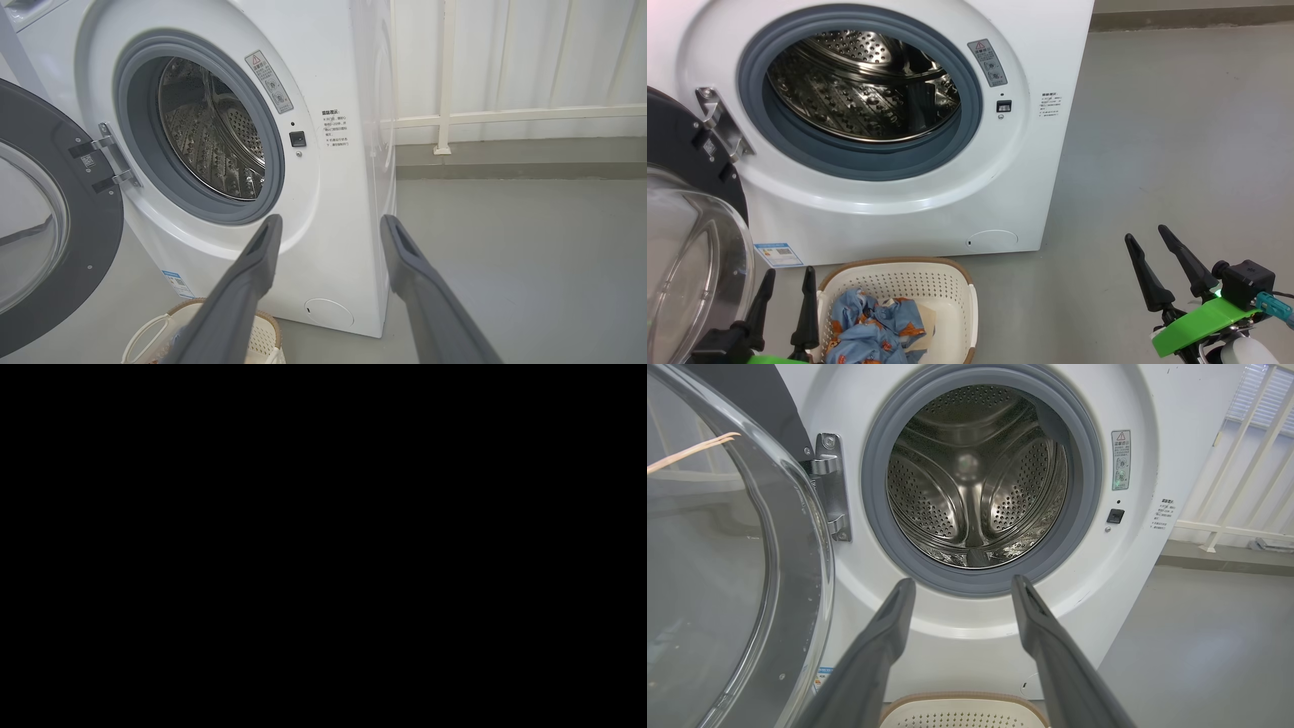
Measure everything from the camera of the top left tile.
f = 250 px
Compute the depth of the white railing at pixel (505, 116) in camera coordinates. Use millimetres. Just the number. 894
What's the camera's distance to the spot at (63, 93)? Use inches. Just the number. 16.0
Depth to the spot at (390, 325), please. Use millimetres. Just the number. 527
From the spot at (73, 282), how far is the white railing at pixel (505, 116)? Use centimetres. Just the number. 128.2
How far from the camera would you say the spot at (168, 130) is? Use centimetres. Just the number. 49.5
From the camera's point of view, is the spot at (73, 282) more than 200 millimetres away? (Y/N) Y
